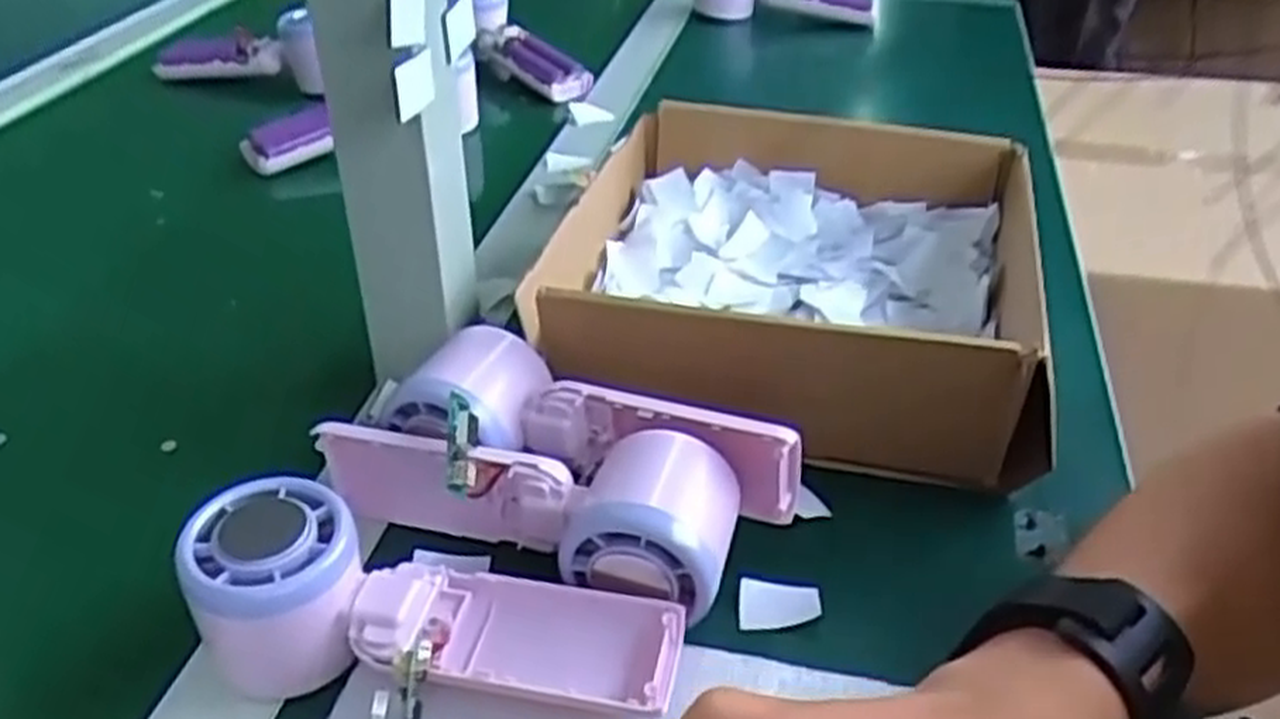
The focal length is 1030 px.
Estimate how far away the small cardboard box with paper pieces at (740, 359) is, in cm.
51.7
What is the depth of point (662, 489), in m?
0.358
